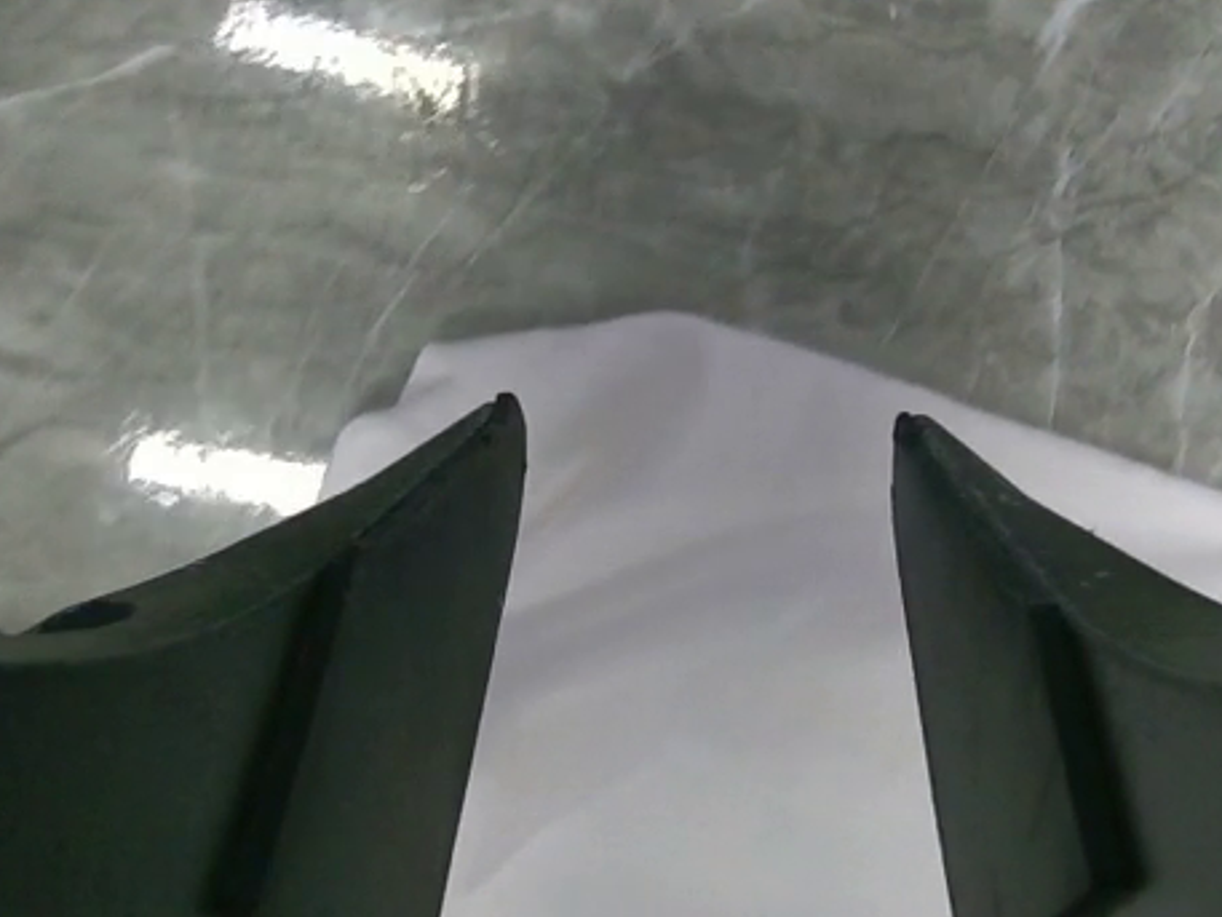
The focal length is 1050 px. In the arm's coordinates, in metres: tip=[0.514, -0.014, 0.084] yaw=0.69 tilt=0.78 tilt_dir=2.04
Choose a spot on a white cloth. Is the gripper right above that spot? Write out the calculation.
White cloth: at (701, 763)
Going straight down, the gripper lands at: (653, 357)
Gap right in the image: about 0.011 m
Gap up in the image: about -0.092 m
Image right, in the arm's axes = (cos(yaw), sin(yaw)) = (cos(0.69), sin(0.69)) = (0.771, 0.637)
Image up, in the arm's axes = (-sin(yaw), cos(yaw)) = (-0.637, 0.771)
Move = gap right * image right + gap up * image up = 0.011 * (0.771, 0.637) + (-0.092) * (-0.637, 0.771) = (0.067, -0.064) m
New position = tip + move = (0.514, -0.014) + (0.067, -0.064) = (0.581, -0.078) m
Length of the move = sqrt(0.067^2 + (-0.064)^2) = 0.093 m
Lined up (within 0.02 m)? 0.093 >= 0.02, so no
